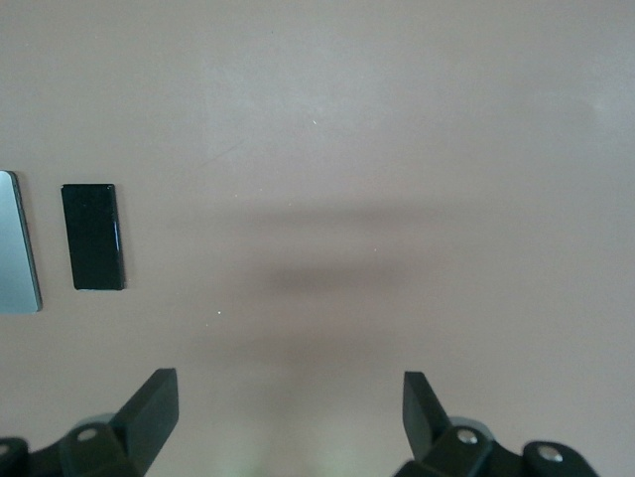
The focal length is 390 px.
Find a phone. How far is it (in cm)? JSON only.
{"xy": [89, 203], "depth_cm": 54.1}
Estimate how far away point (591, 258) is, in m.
0.582
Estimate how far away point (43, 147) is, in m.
0.529
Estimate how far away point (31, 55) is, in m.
0.501
